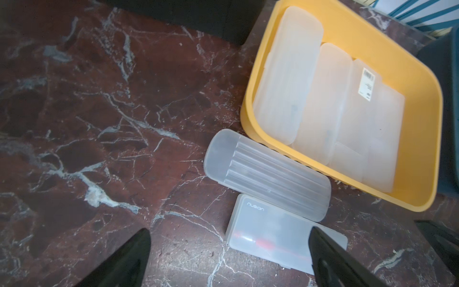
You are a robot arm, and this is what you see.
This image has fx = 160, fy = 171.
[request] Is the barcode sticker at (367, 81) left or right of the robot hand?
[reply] Right
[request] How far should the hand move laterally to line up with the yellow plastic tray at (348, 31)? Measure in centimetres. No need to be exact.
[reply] 21 cm right
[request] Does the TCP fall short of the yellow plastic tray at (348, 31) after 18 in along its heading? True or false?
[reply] False
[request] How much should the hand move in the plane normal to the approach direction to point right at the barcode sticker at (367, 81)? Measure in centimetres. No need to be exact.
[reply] 27 cm right; 5 cm up
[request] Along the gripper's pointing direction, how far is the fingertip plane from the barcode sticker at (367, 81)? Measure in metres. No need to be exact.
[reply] 0.26 m
